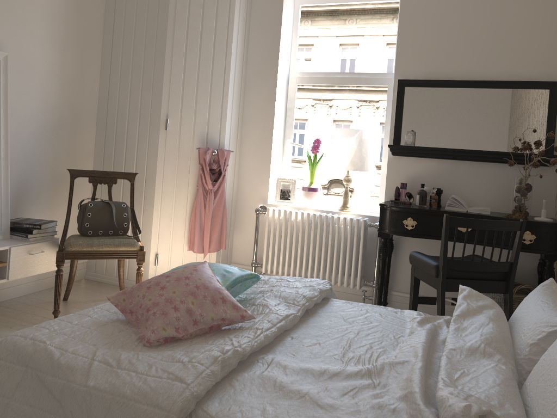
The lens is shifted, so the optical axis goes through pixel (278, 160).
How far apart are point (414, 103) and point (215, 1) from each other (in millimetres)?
1716

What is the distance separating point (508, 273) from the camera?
2.58 meters

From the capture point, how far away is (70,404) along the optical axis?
1173 mm

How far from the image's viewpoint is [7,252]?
281 centimetres

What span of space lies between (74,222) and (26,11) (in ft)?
5.13

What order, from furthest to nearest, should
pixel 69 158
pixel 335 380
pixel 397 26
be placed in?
1. pixel 397 26
2. pixel 69 158
3. pixel 335 380

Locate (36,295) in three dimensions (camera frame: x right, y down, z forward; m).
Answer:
(-1.68, 0.93, 3.33)

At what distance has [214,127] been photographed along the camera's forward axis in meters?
3.78

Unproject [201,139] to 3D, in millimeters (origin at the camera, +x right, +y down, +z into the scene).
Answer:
(-600, -164, 3740)

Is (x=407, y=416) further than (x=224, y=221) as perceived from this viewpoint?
No

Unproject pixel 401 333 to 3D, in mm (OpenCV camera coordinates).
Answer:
(447, 629, 1743)

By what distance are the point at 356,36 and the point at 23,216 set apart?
113 inches

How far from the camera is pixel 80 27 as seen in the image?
11.8ft

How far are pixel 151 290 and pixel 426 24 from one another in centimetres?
287

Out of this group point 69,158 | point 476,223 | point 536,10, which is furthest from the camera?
point 69,158

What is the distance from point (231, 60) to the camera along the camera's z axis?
3823 mm

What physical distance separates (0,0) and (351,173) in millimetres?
2767

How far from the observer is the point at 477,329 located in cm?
162

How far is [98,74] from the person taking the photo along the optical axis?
382cm

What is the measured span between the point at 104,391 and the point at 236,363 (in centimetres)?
34

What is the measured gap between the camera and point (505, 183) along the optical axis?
3325 mm

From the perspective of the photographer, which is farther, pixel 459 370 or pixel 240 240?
pixel 240 240

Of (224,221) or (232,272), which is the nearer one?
(232,272)
